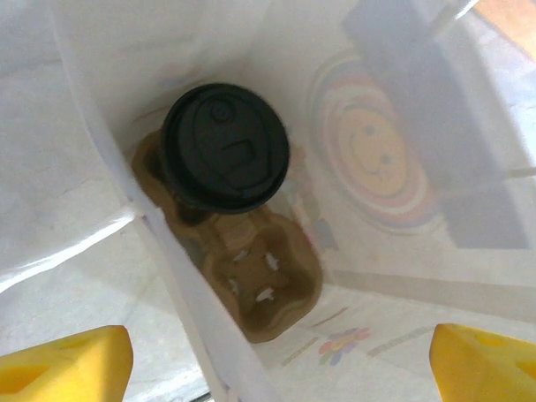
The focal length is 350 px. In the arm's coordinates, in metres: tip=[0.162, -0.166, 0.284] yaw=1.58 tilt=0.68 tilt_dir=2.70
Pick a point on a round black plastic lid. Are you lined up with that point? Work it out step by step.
Round black plastic lid: pixel (224, 141)
Where the gripper would land if lowered straight down: (189, 287)
Gap right in the picture ≈ 0.005 m
Gap up in the picture ≈ 0.098 m
Picture right, in the arm's axes = (cos(yaw), sin(yaw)) = (cos(1.58), sin(1.58)) = (-0.009, 1.000)
Picture up, in the arm's axes = (-sin(yaw), cos(yaw)) = (-1.000, -0.009)
Move = gap right * picture right + gap up * picture up = 0.005 * (-0.009, 1.000) + 0.098 * (-1.000, -0.009) = (-0.098, 0.004) m
Target = tip + move = (0.162, -0.166) + (-0.098, 0.004) = (0.064, -0.162) m
Distance to move = sqrt((-0.098)^2 + 0.004^2) = 0.098 m
Lined up (within 0.02 m)? 0.098 >= 0.02, so no
